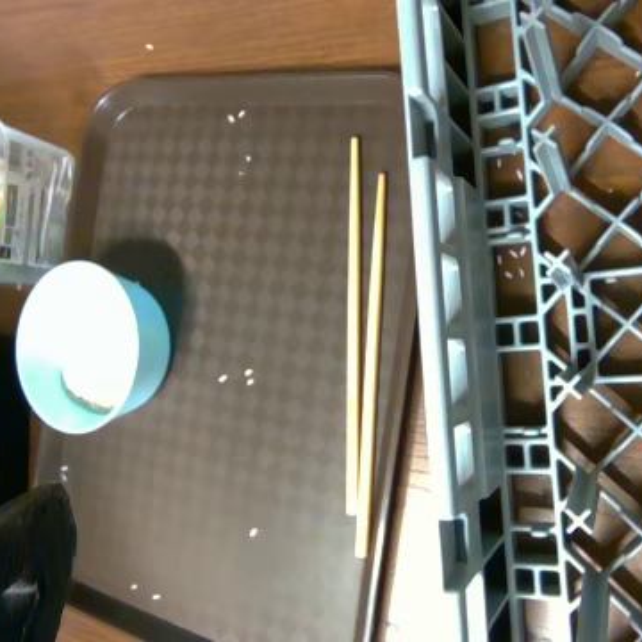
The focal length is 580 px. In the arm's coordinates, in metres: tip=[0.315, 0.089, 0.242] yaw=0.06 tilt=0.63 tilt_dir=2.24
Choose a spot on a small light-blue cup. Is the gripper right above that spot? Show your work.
Small light-blue cup: pixel (93, 323)
Going straight down, the gripper lands at: (547, 413)
Offset right in the image: about -0.331 m
Offset up in the image: about 0.056 m
Image right, in the arm's axes = (cos(yaw), sin(yaw)) = (cos(0.06), sin(0.06)) = (0.998, 0.060)
Image up, in the arm's axes = (-sin(yaw), cos(yaw)) = (-0.060, 0.998)
Move = offset right * image right + offset up * image up = -0.331 * (0.998, 0.060) + 0.056 * (-0.060, 0.998) = (-0.334, 0.036) m
Goal = tip + move = (0.315, 0.089) + (-0.334, 0.036) = (-0.019, 0.125) m
Distance to move = sqrt((-0.334)^2 + 0.036^2) = 0.336 m
Lined up (within 0.02 m)? 0.336 >= 0.02, so no
